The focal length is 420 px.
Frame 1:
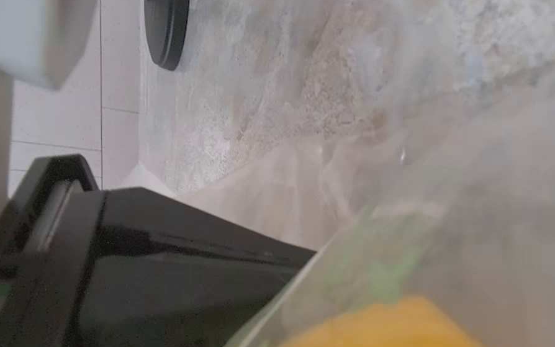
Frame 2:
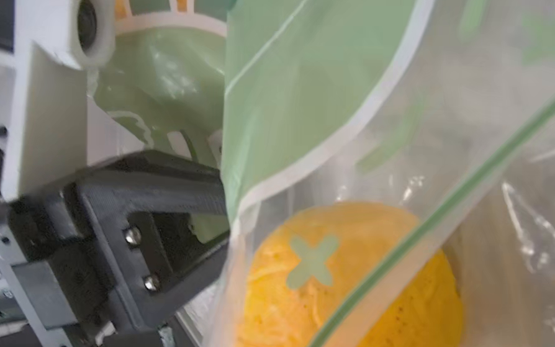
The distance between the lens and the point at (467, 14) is 0.115 meters.
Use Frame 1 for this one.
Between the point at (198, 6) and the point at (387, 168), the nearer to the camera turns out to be the point at (387, 168).
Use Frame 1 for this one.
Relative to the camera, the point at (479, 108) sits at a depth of 0.102 meters.
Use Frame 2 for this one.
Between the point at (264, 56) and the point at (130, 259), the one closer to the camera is the point at (264, 56).
